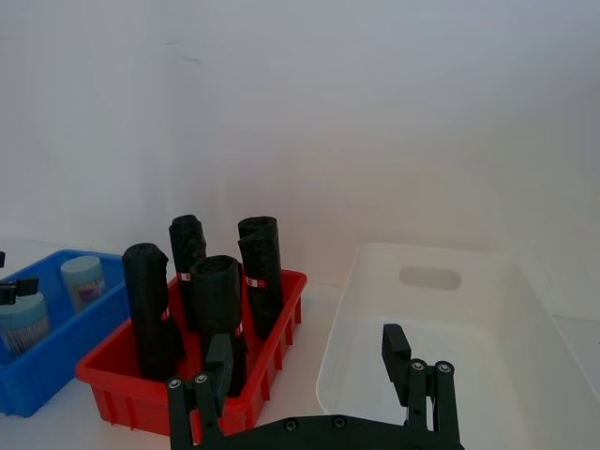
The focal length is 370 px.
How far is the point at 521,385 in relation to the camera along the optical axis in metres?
0.373

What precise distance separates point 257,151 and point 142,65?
221mm

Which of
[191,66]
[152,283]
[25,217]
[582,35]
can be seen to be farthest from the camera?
[25,217]

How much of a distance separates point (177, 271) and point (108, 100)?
333 mm

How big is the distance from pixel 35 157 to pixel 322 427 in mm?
794

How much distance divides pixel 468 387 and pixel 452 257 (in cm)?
15.5

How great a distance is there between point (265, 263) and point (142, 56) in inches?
14.98

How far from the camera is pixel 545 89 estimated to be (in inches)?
16.85

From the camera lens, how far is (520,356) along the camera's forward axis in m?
0.386

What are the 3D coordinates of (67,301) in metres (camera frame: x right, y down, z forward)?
(-0.363, 0.119, 0.573)

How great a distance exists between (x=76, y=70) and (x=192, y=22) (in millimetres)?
230

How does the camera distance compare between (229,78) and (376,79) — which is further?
(229,78)

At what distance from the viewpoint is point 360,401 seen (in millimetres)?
393

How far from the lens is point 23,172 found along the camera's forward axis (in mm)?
713

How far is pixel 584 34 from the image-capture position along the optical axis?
399mm

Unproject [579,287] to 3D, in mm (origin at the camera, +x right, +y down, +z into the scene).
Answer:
(391, 86, 509)

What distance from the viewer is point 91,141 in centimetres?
64.1

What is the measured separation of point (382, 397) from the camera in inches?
15.65

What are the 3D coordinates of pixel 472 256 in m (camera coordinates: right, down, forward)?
(0.220, 0.039, 0.464)

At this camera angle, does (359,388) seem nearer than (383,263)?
Yes

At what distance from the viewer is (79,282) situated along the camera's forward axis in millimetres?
504

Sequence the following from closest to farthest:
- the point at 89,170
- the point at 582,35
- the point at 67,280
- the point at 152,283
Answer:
the point at 152,283
the point at 582,35
the point at 67,280
the point at 89,170

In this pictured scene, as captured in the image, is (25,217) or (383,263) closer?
(383,263)
